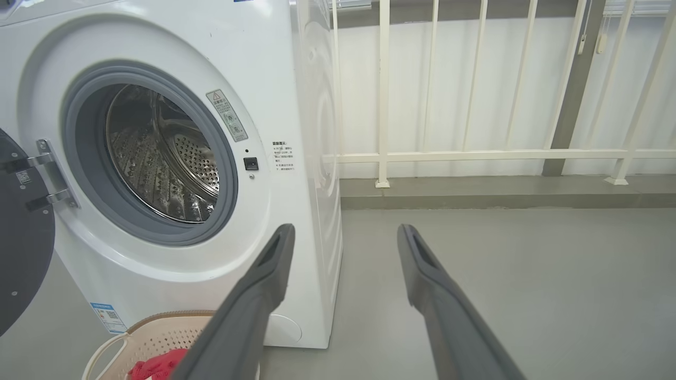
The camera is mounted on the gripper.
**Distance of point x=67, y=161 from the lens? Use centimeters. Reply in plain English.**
Point x=67, y=161 is at a depth of 48.2 centimeters.

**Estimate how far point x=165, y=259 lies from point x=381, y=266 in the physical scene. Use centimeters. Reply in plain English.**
Measured point to point, point x=381, y=266 and point x=165, y=259 are 64.9 centimeters apart.

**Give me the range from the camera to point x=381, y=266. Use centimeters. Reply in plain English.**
In camera coordinates, point x=381, y=266 has a depth of 92.3 centimeters.

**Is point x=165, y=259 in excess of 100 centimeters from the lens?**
no

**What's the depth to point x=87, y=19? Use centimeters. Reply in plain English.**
Relative to the camera, point x=87, y=19 sits at a depth of 36.1 centimeters.

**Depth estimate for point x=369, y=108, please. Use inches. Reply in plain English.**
Point x=369, y=108 has a depth from the camera of 52.7 inches.

